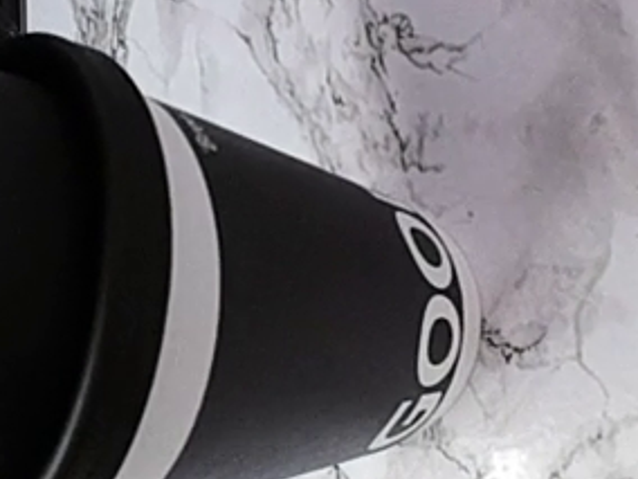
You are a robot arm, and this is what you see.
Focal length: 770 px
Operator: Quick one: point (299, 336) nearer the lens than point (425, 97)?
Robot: Yes.
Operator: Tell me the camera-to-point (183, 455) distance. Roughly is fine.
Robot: Approximately 11 cm.
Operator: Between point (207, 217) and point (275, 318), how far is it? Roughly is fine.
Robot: Approximately 2 cm.
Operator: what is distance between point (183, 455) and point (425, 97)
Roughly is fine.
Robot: Approximately 13 cm.
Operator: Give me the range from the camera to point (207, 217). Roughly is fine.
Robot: Approximately 11 cm.
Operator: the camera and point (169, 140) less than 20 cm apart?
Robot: Yes.
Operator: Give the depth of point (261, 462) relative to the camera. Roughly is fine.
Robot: Approximately 12 cm.
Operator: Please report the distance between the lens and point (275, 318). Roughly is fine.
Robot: Approximately 11 cm.
